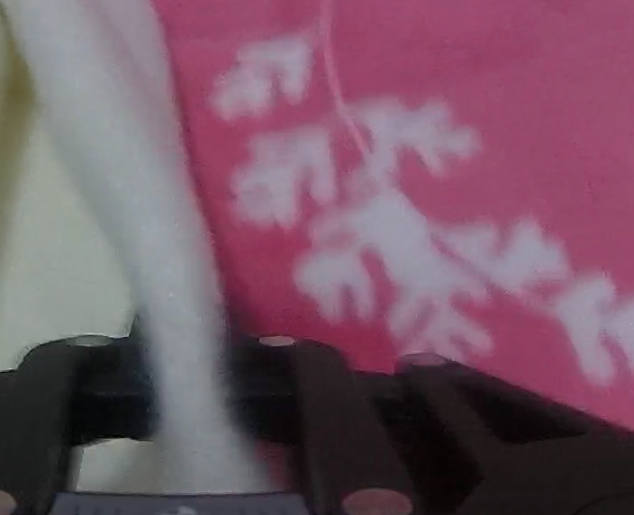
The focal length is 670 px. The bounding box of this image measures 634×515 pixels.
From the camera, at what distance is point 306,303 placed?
6.16 inches

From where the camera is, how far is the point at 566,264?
155 millimetres

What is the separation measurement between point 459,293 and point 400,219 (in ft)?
0.085

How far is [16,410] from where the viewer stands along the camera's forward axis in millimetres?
74

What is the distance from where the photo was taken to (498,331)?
0.147 meters

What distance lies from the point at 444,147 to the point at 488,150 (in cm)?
1.2

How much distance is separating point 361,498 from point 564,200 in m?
0.123

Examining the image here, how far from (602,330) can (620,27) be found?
11.1cm

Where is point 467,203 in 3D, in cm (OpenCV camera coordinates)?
(3.8, -1.3, 16.8)

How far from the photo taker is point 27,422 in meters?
0.072

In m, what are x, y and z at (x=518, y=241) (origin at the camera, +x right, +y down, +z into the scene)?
(0.049, -0.003, 0.160)

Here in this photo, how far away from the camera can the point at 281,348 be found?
0.100 meters

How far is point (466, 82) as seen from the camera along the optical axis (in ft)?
0.632

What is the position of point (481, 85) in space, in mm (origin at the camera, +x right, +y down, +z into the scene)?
(50, -49, 191)

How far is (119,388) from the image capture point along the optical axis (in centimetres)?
9.3

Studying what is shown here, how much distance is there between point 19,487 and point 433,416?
0.160ft

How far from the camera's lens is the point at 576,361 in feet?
0.460

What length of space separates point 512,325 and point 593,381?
0.023 m
